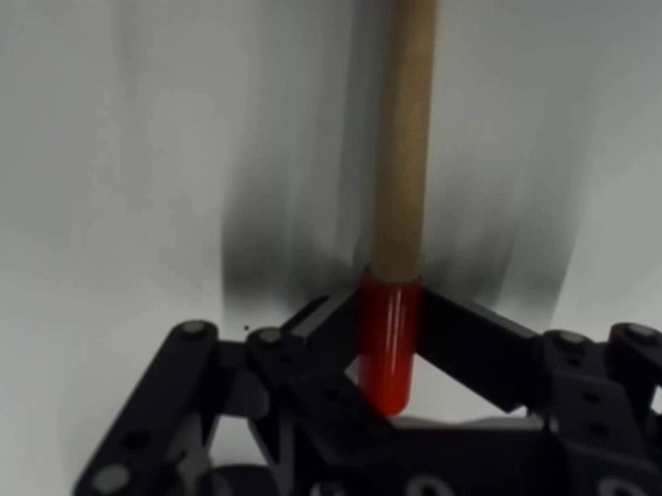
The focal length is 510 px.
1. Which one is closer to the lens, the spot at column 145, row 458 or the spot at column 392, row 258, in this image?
the spot at column 145, row 458
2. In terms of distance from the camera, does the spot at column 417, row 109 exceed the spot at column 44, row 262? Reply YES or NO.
NO
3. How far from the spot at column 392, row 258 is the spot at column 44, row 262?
107 millimetres
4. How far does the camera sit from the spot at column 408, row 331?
150 millimetres
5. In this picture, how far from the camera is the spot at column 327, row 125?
141 millimetres
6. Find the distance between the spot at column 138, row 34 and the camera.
128 millimetres
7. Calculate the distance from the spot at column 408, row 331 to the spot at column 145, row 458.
87 millimetres
